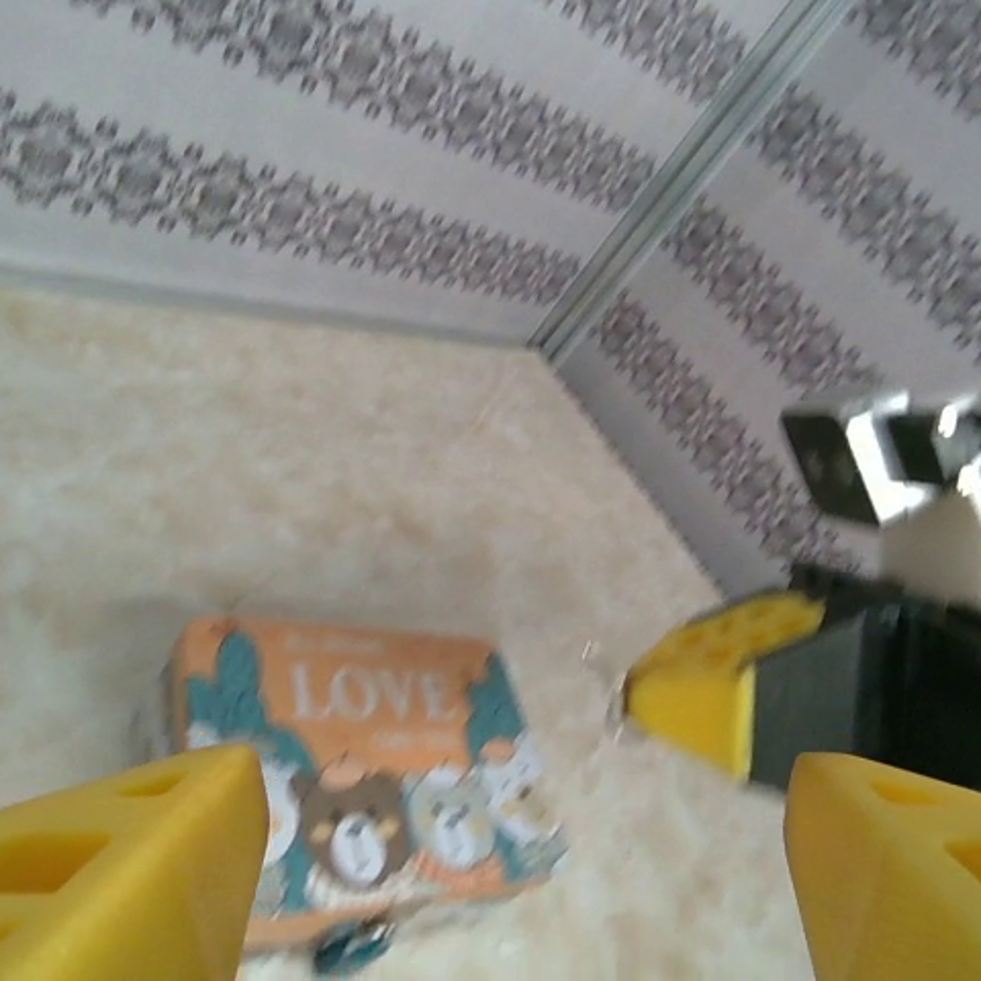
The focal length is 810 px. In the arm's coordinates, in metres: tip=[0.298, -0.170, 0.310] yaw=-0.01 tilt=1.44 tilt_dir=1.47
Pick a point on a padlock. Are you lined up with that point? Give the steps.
Padlock: at (354, 941)
Going straight down, the gripper lands: below the image
Gap right in the image ≈ 0.092 m
Gap up in the image ≈ 0.108 m
Image right, in the arm's axes = (cos(yaw), sin(yaw)) = (cos(-0.01), sin(-0.01)) = (1.000, -0.010)
Image up, in the arm's axes = (-sin(yaw), cos(yaw)) = (0.010, 1.000)
Move = gap right * image right + gap up * image up = 0.092 * (1.000, -0.010) + 0.108 * (0.010, 1.000) = (0.093, 0.107) m
Target = tip + move = (0.298, -0.170) + (0.093, 0.107) = (0.391, -0.063) m
Length of the move = sqrt(0.093^2 + 0.107^2) = 0.142 m
Lined up (within 0.02 m)? 0.142 >= 0.02, so no
